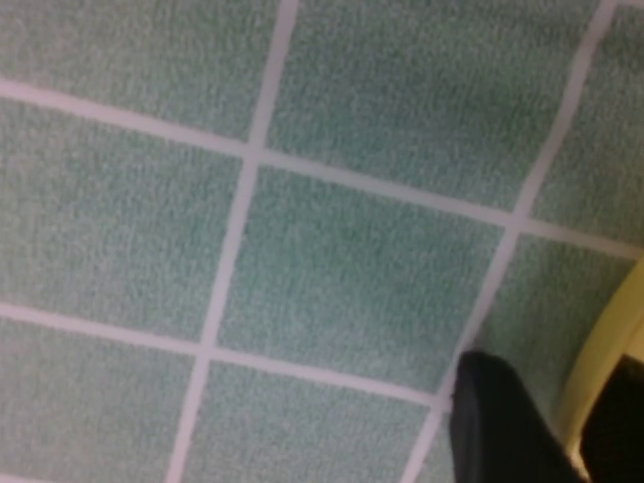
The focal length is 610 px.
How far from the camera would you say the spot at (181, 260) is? ~116 millimetres.
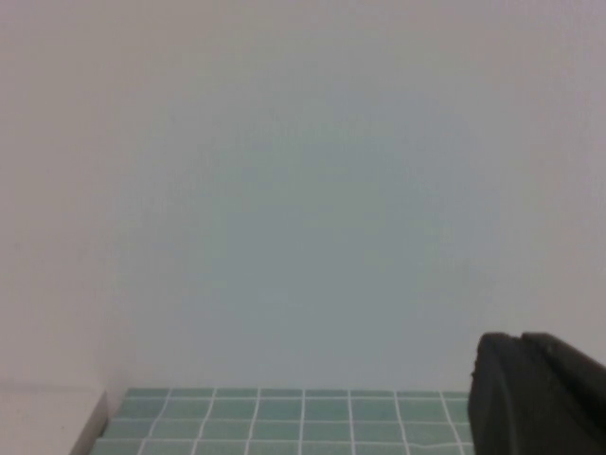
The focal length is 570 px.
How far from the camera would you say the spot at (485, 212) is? ~565 millimetres.
